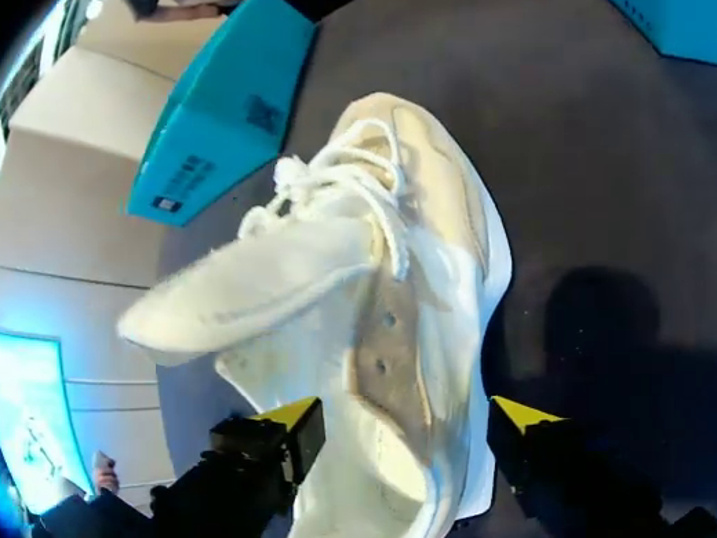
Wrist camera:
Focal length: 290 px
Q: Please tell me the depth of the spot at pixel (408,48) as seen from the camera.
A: 237 mm
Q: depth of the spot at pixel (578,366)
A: 119 mm
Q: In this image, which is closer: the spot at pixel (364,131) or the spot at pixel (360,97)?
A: The spot at pixel (364,131)
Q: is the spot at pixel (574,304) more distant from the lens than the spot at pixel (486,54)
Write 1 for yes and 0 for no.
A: 0
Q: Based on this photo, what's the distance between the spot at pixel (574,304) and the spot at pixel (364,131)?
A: 147 mm
